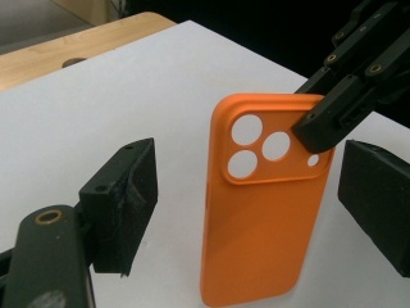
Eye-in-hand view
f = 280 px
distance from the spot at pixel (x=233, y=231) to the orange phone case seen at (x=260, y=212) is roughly 20 mm
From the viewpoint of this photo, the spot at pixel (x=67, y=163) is 284 mm away.
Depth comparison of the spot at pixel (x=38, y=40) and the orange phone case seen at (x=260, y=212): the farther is the spot at pixel (x=38, y=40).
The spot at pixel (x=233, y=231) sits 165 mm from the camera.
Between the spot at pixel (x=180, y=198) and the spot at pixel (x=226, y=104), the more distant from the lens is the spot at pixel (x=180, y=198).
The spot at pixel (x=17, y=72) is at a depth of 395 mm.
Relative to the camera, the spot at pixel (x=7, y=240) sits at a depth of 225 mm.
